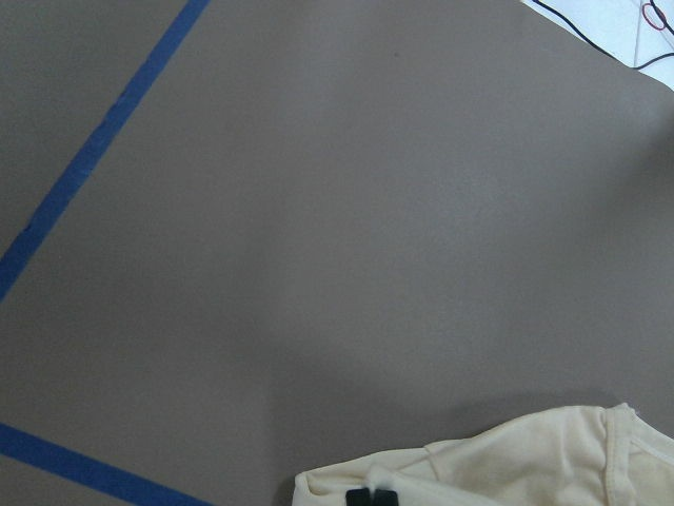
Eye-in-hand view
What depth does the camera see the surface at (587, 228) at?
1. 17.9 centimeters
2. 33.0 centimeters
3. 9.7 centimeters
2
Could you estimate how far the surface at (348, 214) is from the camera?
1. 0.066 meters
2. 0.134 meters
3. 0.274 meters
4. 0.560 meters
3
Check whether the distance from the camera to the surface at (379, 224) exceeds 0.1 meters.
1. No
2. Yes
2
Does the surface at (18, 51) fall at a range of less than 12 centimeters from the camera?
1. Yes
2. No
2
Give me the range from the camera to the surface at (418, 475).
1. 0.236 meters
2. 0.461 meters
1
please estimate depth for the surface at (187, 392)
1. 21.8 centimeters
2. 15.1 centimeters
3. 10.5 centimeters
1
